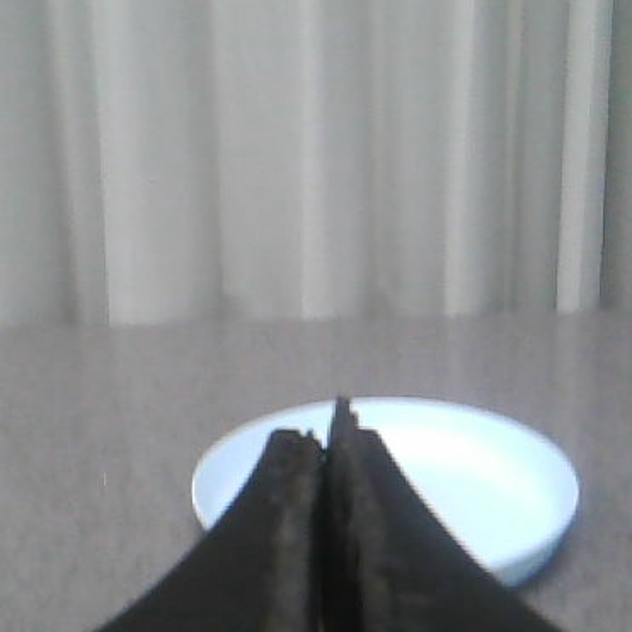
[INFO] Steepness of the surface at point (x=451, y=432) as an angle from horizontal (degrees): 39 degrees
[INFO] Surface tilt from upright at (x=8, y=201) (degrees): 3 degrees
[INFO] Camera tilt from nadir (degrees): 76 degrees
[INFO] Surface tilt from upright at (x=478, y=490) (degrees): 86 degrees
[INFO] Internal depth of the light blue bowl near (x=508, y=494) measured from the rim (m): 0.020 metres
